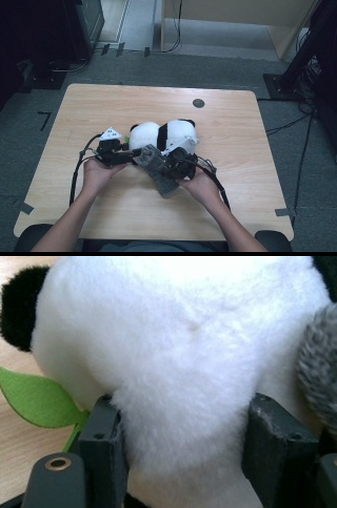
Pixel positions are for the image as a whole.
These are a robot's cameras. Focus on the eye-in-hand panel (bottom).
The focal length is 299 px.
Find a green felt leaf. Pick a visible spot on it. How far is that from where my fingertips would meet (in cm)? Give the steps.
Where the fingertips would meet: pixel (180, 416), depth ~ 11.2 cm
Green felt leaf: pixel (36, 399), depth ~ 12.2 cm
Forward = object depth - fingertip depth = 12.2 - 11.2 = 1.0 cm
Right of the fingertips ~ -5.8 cm
Down from the fingertips ~ -0.7 cm
Straight-line distance = sqrt(forward**2 + right**2 + down**2) = sqrt(1.0**2 + (-5.8)**2 + (-0.7)**2) = 5.9 cm
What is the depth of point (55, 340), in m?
0.103
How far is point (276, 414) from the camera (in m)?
0.082
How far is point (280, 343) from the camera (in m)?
0.093
